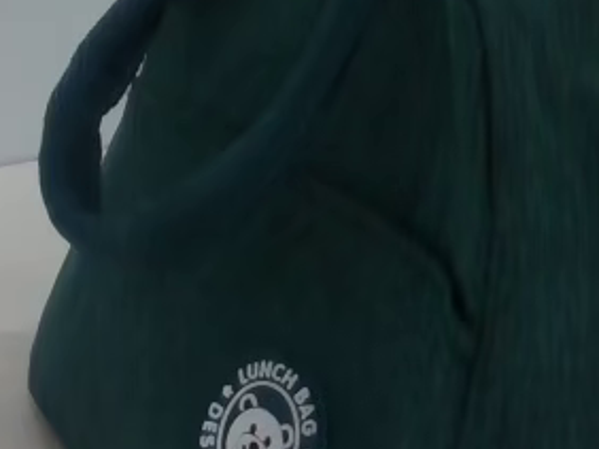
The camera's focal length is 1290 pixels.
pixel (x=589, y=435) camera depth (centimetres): 26.3
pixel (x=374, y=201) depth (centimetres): 28.4
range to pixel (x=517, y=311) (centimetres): 26.1
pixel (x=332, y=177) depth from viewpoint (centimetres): 29.6
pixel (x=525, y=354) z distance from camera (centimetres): 26.1
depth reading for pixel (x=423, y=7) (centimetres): 26.7
